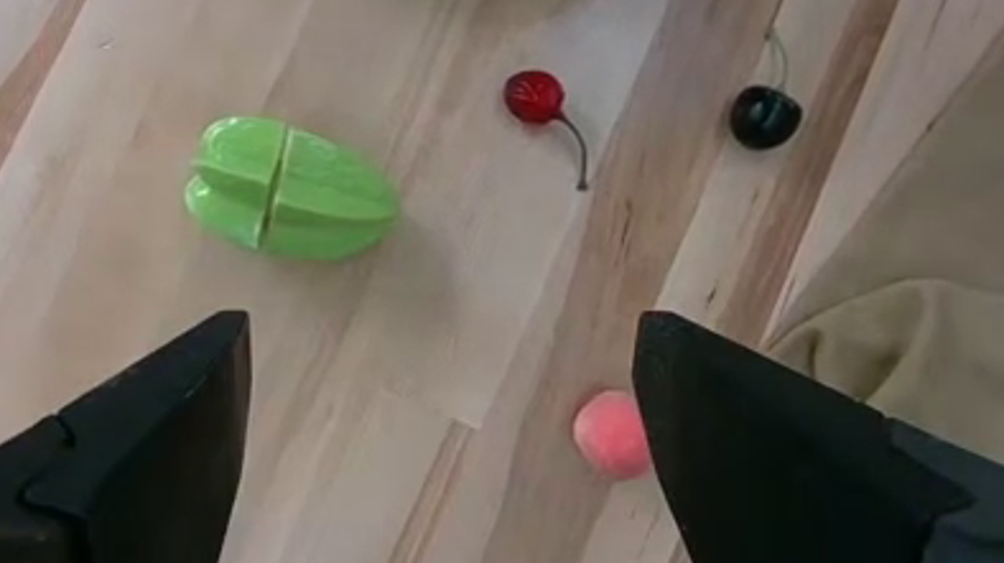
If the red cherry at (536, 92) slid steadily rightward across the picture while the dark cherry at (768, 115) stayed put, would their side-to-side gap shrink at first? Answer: yes
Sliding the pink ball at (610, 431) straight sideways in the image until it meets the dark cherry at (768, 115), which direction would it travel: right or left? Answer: right
